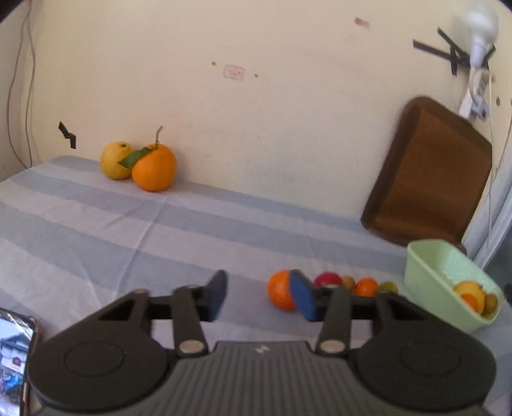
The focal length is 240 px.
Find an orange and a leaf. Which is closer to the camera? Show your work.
Orange: at (280, 293), depth ≈ 20.7 cm
Leaf: at (134, 158), depth ≈ 33.6 cm
Comparison: 20.7 < 33.6
Answer: orange
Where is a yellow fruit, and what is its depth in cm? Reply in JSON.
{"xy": [114, 160], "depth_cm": 33.8}
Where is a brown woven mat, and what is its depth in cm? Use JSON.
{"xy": [429, 173], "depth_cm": 42.6}
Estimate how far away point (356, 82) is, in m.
0.362
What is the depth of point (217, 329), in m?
0.182
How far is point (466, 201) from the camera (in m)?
0.466
